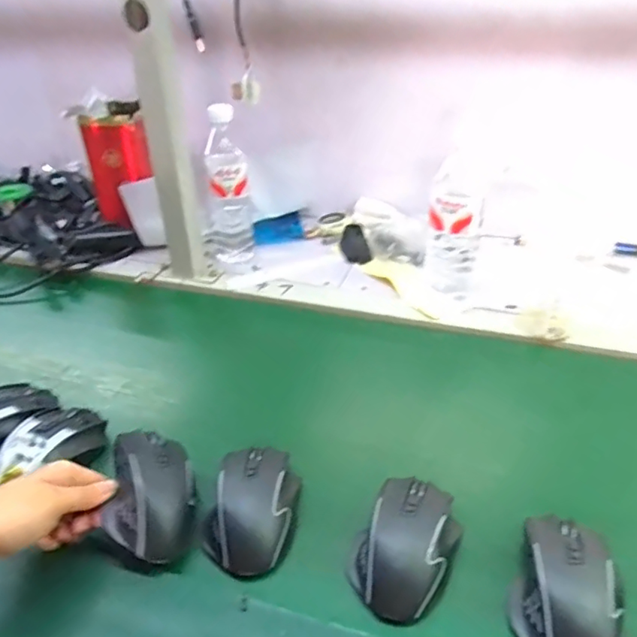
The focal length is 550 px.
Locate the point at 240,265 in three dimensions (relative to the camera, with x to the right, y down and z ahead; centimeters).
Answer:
(-11.9, -8.1, 84.9)

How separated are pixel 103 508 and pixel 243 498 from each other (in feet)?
0.356

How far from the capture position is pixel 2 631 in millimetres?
400

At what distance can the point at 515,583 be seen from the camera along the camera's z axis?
41.7 centimetres

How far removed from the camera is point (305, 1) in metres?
0.794

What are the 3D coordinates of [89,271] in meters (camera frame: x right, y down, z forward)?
(-0.346, -0.071, 0.839)

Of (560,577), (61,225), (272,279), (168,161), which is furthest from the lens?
(61,225)

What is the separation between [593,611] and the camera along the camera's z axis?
0.372 meters

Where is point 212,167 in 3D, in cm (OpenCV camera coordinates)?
(-14.9, -21.1, 77.8)

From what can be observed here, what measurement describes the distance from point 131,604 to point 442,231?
0.505 metres

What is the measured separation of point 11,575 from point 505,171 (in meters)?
0.823

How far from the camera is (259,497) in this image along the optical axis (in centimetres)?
45.3

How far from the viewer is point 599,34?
762mm

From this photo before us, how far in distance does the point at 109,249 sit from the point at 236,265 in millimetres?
211

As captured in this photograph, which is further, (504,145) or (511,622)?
(504,145)

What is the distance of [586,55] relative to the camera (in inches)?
30.73

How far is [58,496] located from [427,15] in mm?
784

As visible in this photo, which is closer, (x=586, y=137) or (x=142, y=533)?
(x=142, y=533)

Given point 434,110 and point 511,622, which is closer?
point 511,622

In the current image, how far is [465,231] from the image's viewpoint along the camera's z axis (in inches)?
26.52

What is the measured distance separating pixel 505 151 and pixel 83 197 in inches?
29.24

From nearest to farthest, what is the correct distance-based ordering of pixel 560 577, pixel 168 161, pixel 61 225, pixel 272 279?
pixel 560 577 → pixel 168 161 → pixel 272 279 → pixel 61 225

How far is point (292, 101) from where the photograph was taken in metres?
0.849
